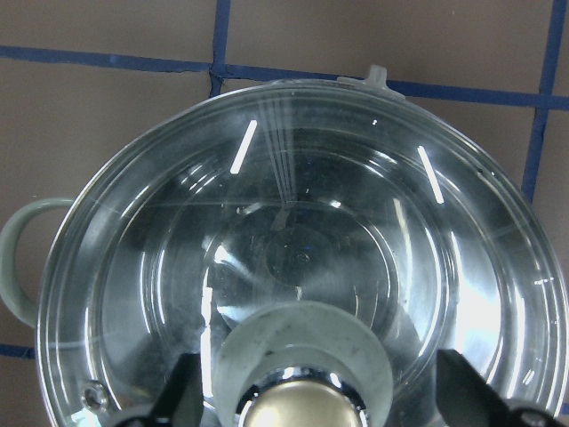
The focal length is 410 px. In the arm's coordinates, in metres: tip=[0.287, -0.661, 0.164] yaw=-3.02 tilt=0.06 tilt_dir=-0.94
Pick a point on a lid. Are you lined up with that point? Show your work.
Lid: at (161, 261)
Going straight down, the gripper lands at: (316, 362)
Error right in the image ≈ -0.082 m
Error up in the image ≈ 0.029 m
Image right, in the arm's axes = (cos(yaw), sin(yaw)) = (cos(-3.02), sin(-3.02)) = (-0.993, -0.121)
Image up, in the arm's axes = (-sin(yaw), cos(yaw)) = (0.121, -0.993)
Move = error right × image right + error up × image up = -0.082 × (-0.993, -0.121) + 0.029 × (0.121, -0.993) = (0.085, -0.019) m
Target = tip + move = (0.287, -0.661) + (0.085, -0.019) = (0.372, -0.680) m
Length of the move = √(0.085² + (-0.019)²) = 0.087 m
Lined up (within 0.02 m)? 0.087 ≥ 0.02, so no
